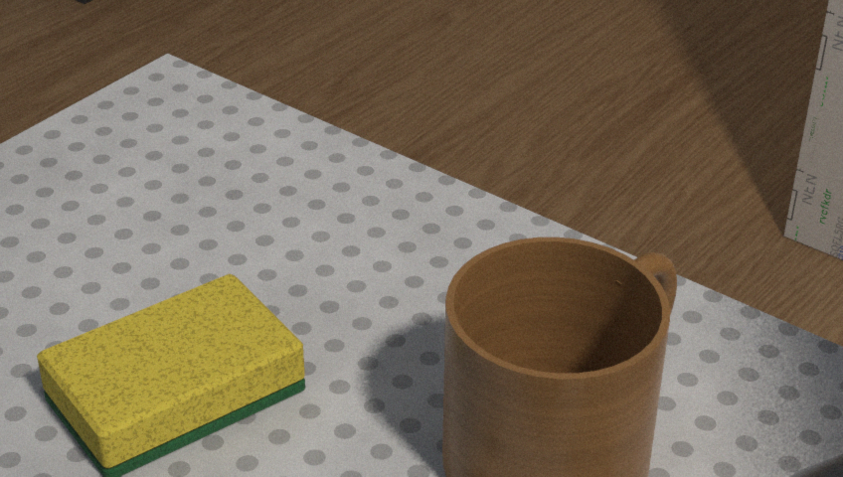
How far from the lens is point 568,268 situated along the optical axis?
592 millimetres

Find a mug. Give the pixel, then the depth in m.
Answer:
(559, 332), 0.612 m

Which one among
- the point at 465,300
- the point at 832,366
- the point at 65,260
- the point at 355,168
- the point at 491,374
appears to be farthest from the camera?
the point at 355,168

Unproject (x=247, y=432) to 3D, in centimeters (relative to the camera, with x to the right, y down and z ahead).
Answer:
(-7.3, 8.1, 61.3)

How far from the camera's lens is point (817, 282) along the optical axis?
6.842ft

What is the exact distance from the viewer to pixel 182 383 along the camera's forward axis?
1.959 ft

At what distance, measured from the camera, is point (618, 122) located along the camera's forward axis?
7.948ft

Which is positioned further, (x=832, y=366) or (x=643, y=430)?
(x=832, y=366)

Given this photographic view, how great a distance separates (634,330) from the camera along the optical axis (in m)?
0.587

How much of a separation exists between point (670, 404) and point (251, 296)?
0.187 m

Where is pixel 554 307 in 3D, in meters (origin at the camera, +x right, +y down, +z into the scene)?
(0.054, 0.028, 0.605)

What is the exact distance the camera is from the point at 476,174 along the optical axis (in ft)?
7.542

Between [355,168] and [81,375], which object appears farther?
[355,168]

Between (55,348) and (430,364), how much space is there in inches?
6.33

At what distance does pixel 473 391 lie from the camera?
54.3 centimetres

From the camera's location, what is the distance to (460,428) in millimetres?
562

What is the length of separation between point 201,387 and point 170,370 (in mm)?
17

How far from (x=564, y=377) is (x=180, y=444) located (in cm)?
17.4
